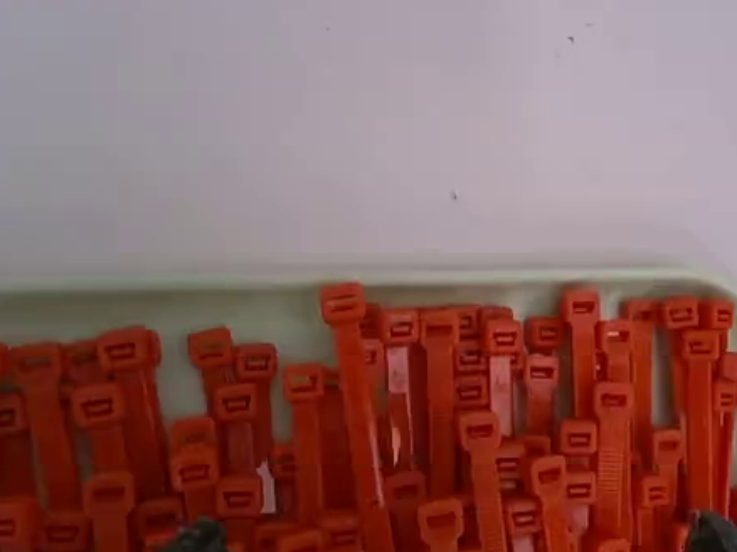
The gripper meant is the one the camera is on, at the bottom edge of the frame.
From the current fingertip position, the pale-rimmed tray at x=155, y=298 is reached by moving 3 inches left, 0 inches up and 2 inches forward.
